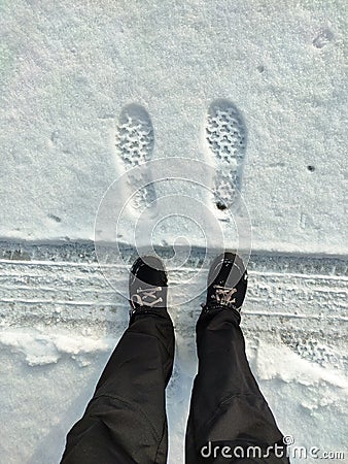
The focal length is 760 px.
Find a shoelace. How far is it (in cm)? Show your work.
Location: (146, 297)
Edge pixels: (131, 300), (161, 296)
Apparent span = √((161 - 131)² + (300 - 296)²) = 30 px
True span ≈ 8.0 cm
Depth = focal length · true span / apparent span = 760 · 8.0 / 30 = 202.7 cm
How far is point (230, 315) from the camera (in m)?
1.98
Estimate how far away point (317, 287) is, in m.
2.02
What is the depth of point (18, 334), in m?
2.04
